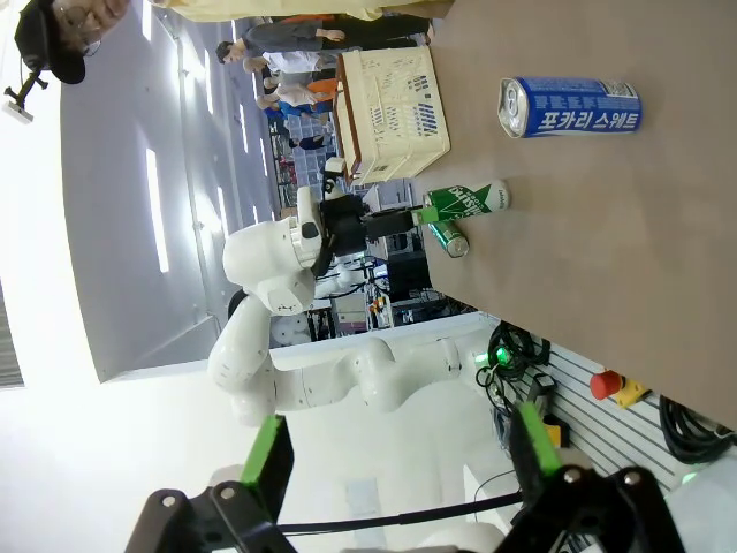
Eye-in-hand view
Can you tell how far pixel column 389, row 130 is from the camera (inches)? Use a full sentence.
Along the camera's viewing axis, pixel column 389, row 130 is 31.6 inches out.
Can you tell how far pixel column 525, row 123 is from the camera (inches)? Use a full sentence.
Along the camera's viewing axis, pixel column 525, row 123 is 11.4 inches out.
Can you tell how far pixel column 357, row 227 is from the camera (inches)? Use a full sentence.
Along the camera's viewing axis, pixel column 357, row 227 is 22.3 inches out.
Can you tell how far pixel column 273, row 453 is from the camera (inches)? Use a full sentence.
Along the camera's viewing axis, pixel column 273, row 453 is 4.5 inches out.
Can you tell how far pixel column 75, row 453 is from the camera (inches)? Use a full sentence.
Along the camera's viewing axis, pixel column 75, row 453 is 52.9 inches out.
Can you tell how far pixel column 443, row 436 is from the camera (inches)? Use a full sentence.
Along the camera's viewing axis, pixel column 443, row 436 is 48.3 inches out.
